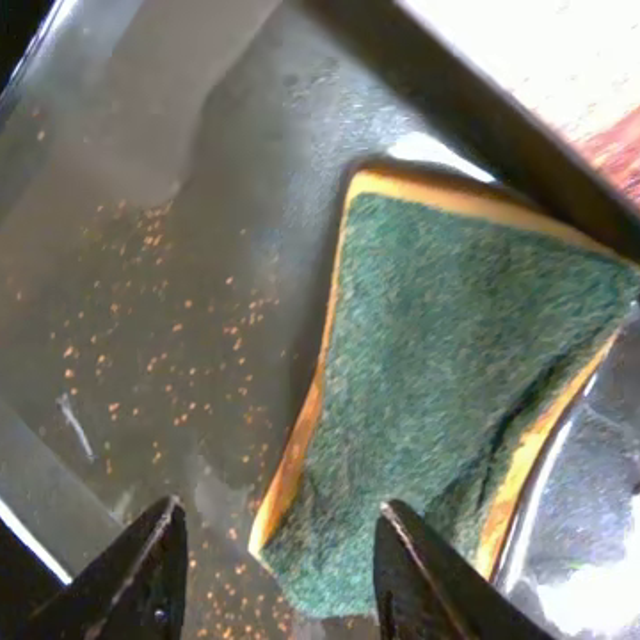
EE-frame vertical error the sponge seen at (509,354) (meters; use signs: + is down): -0.026
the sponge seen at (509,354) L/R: right
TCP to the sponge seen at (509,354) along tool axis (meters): 0.012
